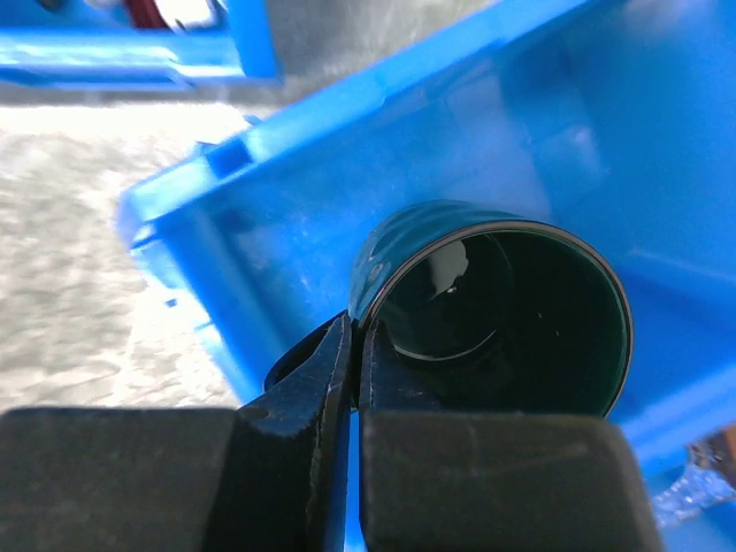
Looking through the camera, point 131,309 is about 248mm away.
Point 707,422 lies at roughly 161mm from the camera.
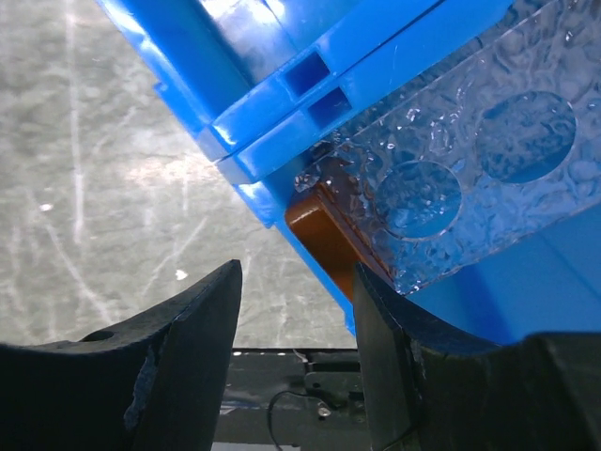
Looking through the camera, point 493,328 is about 179mm away.
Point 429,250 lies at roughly 161mm from the camera.
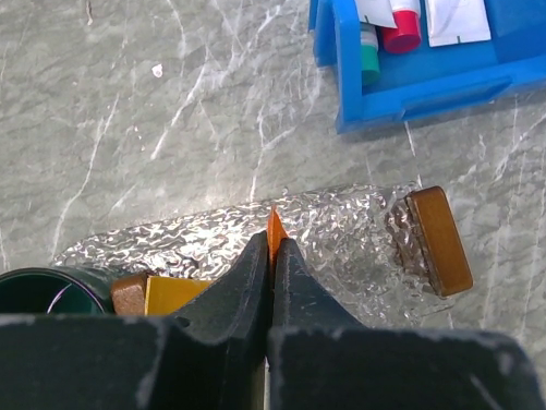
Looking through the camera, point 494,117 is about 315mm away.
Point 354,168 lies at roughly 317mm from the camera.
